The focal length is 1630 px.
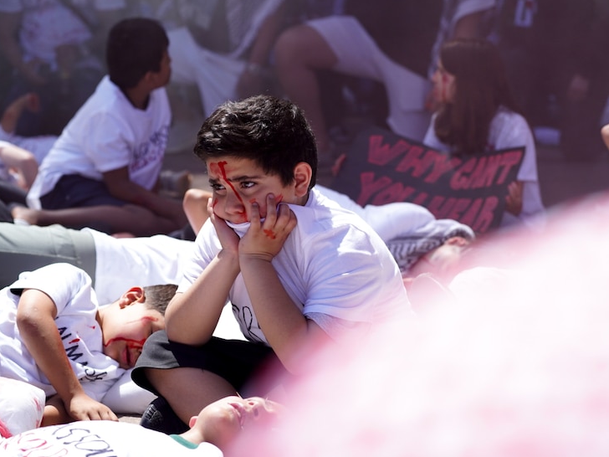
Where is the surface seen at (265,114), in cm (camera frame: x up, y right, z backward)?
(24, -8, -342)

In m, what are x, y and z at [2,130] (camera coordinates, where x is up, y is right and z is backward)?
(0.63, -1.93, -10.45)

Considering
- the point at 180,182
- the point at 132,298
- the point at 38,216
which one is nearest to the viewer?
the point at 132,298

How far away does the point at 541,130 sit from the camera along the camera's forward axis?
7969 millimetres

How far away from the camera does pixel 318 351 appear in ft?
11.0

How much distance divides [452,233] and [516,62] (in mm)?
1976

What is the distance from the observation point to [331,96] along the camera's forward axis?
9.22 metres

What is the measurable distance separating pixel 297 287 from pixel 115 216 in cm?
402

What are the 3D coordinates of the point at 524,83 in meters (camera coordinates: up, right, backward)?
(0.72, 1.08, -8.01)

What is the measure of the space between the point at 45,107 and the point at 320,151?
228 centimetres

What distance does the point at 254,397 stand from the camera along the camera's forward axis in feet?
11.3

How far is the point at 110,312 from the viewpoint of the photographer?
438 centimetres

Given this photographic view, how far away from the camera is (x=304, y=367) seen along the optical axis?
336 cm

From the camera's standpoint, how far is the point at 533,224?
7.27m

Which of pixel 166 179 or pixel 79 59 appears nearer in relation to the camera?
pixel 166 179

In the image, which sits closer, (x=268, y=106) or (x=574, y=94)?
(x=268, y=106)

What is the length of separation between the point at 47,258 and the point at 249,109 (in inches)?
73.6

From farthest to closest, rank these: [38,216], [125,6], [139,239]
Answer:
[125,6] → [38,216] → [139,239]

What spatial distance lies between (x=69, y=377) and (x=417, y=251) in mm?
2492

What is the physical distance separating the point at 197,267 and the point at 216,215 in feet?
0.77

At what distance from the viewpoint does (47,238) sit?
525cm

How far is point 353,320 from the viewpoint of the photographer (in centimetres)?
335

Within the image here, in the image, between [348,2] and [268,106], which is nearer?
[268,106]
